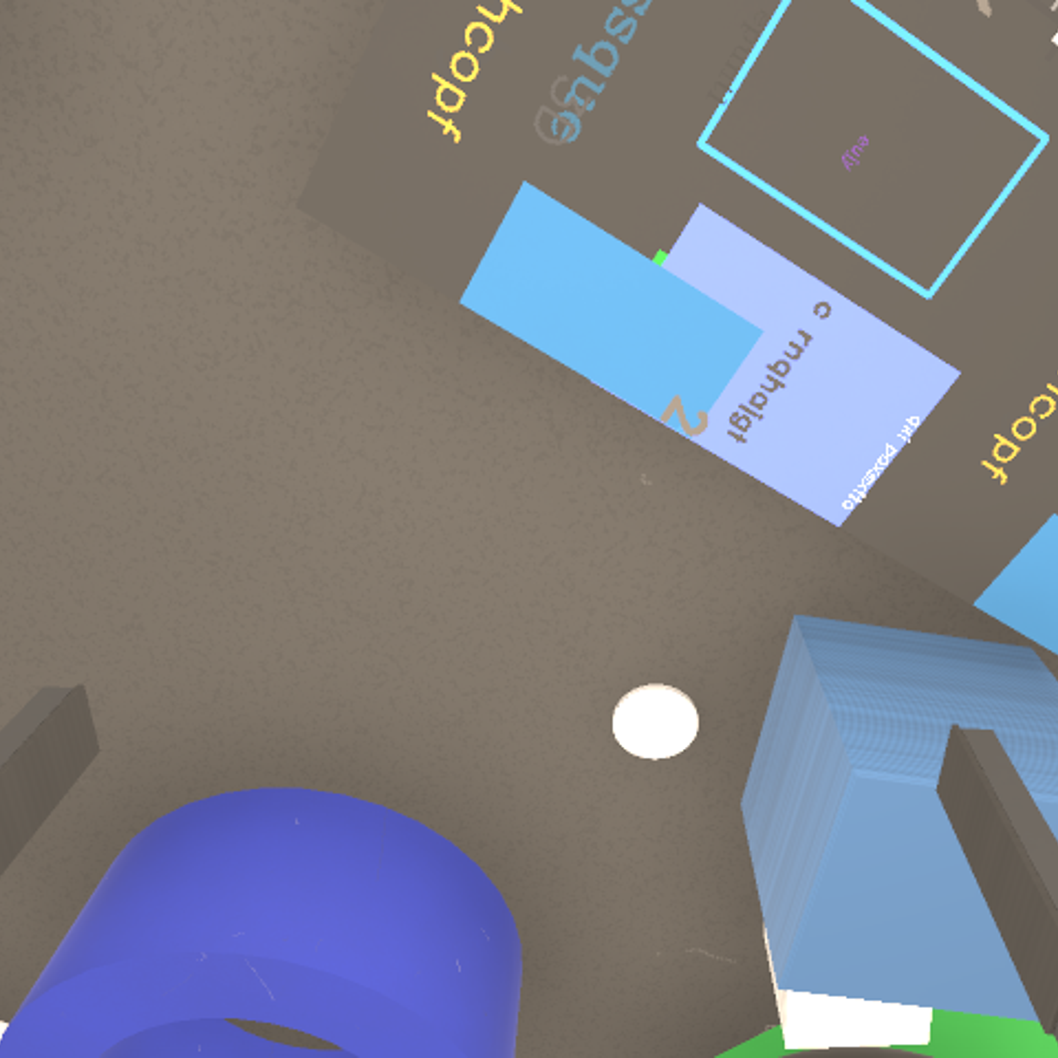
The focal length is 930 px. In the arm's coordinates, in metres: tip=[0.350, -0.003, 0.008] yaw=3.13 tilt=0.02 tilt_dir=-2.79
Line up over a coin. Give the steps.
Coin: pixel (655, 721)
Going straight down, the gripper lands at: (549, 472)
Error right in the image ≈ 0.026 m
Error up in the image ≈ -0.060 m
Image right, in the arm's axes = (cos(yaw), sin(yaw)) = (cos(3.13), sin(3.13)) = (-1.000, 0.012)
Image up, in the arm's axes = (-sin(yaw), cos(yaw)) = (-0.012, -1.000)
Move = error right × image right + error up × image up = 0.026 × (-1.000, 0.012) + (-0.060) × (-0.012, -1.000) = (-0.025, 0.060) m
Target = tip + move = (0.350, -0.003) + (-0.025, 0.060) = (0.325, 0.057) m
Length of the move = √((-0.025)² + 0.060²) = 0.065 m
Lined up already (within 0.02 m)? 0.065 ≥ 0.02, so no
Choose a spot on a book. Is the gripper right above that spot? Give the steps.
Book: pixel (1026, 303)
Going straight down, the gripper lands at: (549, 472)
Error right in the image ≈ 0.082 m
Error up in the image ≈ 0.040 m
Image right, in the arm's axes = (cos(yaw), sin(yaw)) = (cos(3.13), sin(3.13)) = (-1.000, 0.012)
Image up, in the arm's axes = (-sin(yaw), cos(yaw)) = (-0.012, -1.000)
Move = error right × image right + error up × image up = 0.082 × (-1.000, 0.012) + 0.040 × (-0.012, -1.000) = (-0.082, -0.039) m
Target = tip + move = (0.350, -0.003) + (-0.082, -0.039) = (0.268, -0.042) m
Length of the move = √((-0.082)² + (-0.039)²) = 0.091 m
Lined up (within 0.02 m)? 0.091 ≥ 0.02, so no
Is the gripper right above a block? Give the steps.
Block: pixel (882, 825)
Going straight down, the gripper lands at: (549, 472)
Error right in the image ≈ 0.060 m
Error up in the image ≈ -0.042 m
Image right, in the arm's axes = (cos(yaw), sin(yaw)) = (cos(3.13), sin(3.13)) = (-1.000, 0.012)
Image up, in the arm's axes = (-sin(yaw), cos(yaw)) = (-0.012, -1.000)
Move = error right × image right + error up × image up = 0.060 × (-1.000, 0.012) + (-0.042) × (-0.012, -1.000) = (-0.059, 0.043) m
Target = tip + move = (0.350, -0.003) + (-0.059, 0.043) = (0.291, 0.040) m
Length of the move = √((-0.059)² + 0.043²) = 0.073 m
Lined up (within 0.02 m)? 0.073 ≥ 0.02, so no
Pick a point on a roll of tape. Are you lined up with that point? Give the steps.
Roll of tape: pixel (281, 940)
Going straight down, the gripper lands at: (549, 472)
Error right in the image ≈ -0.051 m
Error up in the image ≈ -0.086 m
Image right, in the arm's axes = (cos(yaw), sin(yaw)) = (cos(3.13), sin(3.13)) = (-1.000, 0.012)
Image up, in the arm's axes = (-sin(yaw), cos(yaw)) = (-0.012, -1.000)
Move = error right × image right + error up × image up = -0.051 × (-1.000, 0.012) + (-0.086) × (-0.012, -1.000) = (0.052, 0.085) m
Target = tip + move = (0.350, -0.003) + (0.052, 0.085) = (0.402, 0.082) m
Length of the move = √(0.052² + 0.085²) = 0.100 m
Lined up (within 0.02 m)? 0.100 ≥ 0.02, so no
